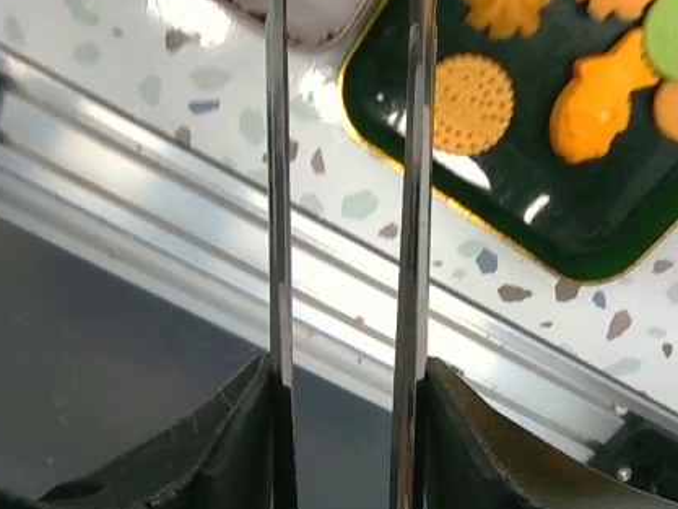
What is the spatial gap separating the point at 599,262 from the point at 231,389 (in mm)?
273

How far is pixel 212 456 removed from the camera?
0.284 feet

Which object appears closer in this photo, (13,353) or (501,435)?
(501,435)

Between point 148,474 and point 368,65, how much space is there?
10.58 inches

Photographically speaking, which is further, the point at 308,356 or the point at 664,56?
the point at 308,356

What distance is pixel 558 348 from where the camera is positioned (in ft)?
1.239

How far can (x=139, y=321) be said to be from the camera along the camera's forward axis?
0.386 m

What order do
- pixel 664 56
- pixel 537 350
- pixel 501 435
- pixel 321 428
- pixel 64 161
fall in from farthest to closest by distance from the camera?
pixel 321 428 → pixel 537 350 → pixel 64 161 → pixel 664 56 → pixel 501 435

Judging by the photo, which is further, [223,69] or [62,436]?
[62,436]

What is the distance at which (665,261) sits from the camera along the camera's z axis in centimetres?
35.0

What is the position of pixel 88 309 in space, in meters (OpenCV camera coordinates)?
(-0.151, 0.034, 0.386)

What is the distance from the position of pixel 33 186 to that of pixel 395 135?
0.660 feet

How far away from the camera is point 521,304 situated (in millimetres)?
368

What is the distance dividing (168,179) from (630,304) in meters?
0.269

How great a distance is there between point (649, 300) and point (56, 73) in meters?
0.345

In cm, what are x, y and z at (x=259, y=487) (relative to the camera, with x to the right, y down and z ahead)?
(-1.4, 4.0, 10.9)

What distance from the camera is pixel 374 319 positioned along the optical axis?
0.377m

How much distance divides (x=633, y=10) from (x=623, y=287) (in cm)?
15.0

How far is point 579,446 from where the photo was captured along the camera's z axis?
0.404 m

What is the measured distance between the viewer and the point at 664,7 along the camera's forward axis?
0.284 metres

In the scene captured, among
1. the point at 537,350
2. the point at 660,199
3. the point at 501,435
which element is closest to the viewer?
the point at 501,435

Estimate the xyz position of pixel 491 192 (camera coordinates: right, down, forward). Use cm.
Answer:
(8.1, -3.2, 33.8)

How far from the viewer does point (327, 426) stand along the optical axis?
40.9 centimetres
